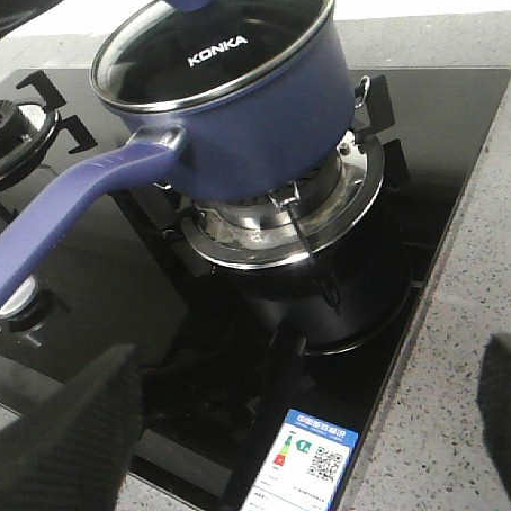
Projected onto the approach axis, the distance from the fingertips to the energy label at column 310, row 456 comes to 14.2 centimeters.
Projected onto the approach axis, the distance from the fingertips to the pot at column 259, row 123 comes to 22.7 centimeters.
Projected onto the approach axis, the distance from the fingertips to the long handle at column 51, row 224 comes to 13.4 centimeters.
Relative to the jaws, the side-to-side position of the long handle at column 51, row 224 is 11.5 centimeters left.
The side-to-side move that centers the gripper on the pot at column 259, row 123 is 2.9 centimeters left.
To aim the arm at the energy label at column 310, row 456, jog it 0.1 centimeters left and 15.2 centimeters down.
